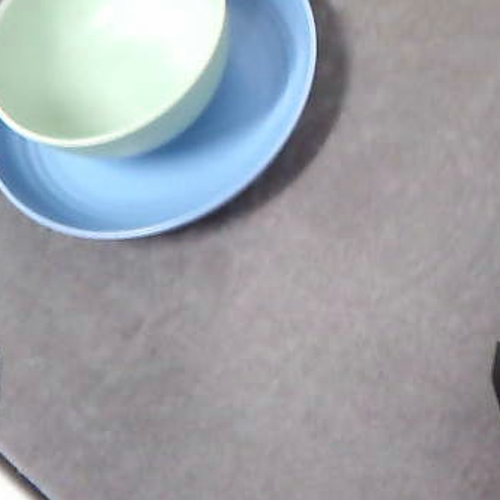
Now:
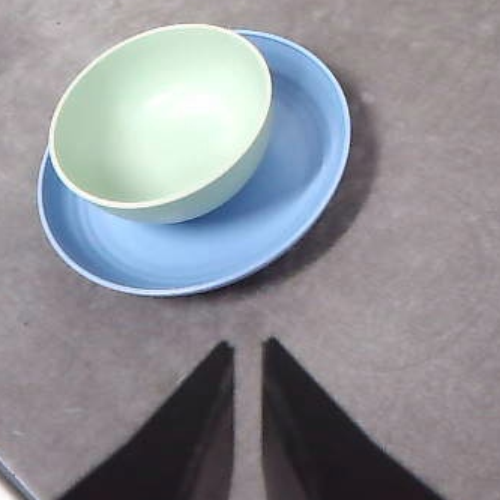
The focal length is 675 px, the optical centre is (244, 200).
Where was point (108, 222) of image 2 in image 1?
[58, 159]
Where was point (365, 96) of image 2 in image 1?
[333, 1]
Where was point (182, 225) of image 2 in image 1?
[138, 159]
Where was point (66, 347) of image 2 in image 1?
[25, 293]
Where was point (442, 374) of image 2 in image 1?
[417, 307]
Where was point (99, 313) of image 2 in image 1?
[57, 255]
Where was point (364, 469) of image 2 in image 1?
on the gripper
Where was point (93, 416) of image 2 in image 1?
[58, 365]
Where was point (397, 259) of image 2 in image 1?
[369, 184]
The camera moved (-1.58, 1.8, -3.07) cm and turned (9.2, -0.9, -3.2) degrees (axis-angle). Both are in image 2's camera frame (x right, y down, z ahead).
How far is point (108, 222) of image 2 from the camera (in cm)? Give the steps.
Match in image 1: (58, 159)
Lens distortion: small
Corrected for the turn = (58, 159) rotated by (-9.2, 0.9, 3.2) degrees = (69, 258)
Disparity in x = 69 - 108 = -39 px
Pixels from centre = 69 - 244 = -175 px
Depth = (focal length * move right - pixels from centre * move ahead) / disparity = (675 * (-1.58) - (-175) * (-3.07)) / (-39) = (-1066.5 - 537.25) / (-39) = -1603.75 / (-39) = 41.1 cm
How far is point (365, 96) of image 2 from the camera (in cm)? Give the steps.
Match in image 1: (333, 1)
Lens distortion: small
Corrected for the turn = (333, 1) rotated by (-9.2, 0.9, 3.2) degrees = (348, 119)
Disparity in y = 119 - 96 = 23 px
Pixels from centre = 119 - 200 = -81 px
Depth = (focal length * move down - pixels from centre * move ahead) / disparity = (675 * 1.8 - (-81) * (-3.07)) / 23 = (1215 - 248.67) / 23 = 966.33 / 23 = 42.0 cm
